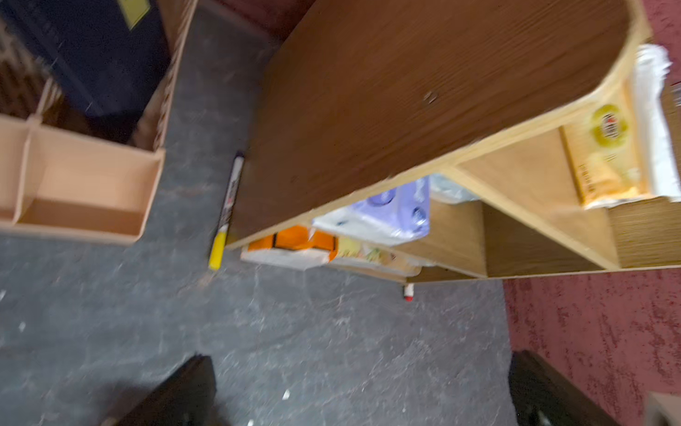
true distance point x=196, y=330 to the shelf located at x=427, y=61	14 in
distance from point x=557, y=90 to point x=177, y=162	15 in
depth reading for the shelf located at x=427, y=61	7 in
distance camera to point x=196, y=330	14 in
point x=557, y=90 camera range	4 in
